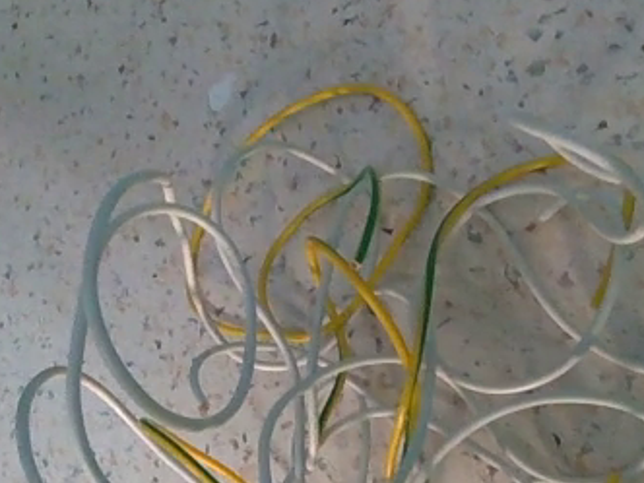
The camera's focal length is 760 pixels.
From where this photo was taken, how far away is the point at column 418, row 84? Approx. 167 mm
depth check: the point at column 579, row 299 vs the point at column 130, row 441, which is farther The point at column 130, row 441
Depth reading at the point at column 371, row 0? Approx. 179 mm
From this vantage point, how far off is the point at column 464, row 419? Approx. 146 mm
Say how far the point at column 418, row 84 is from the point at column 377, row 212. Approx. 30 mm
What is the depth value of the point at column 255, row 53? Approx. 196 mm
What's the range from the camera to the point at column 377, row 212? Approx. 161 mm
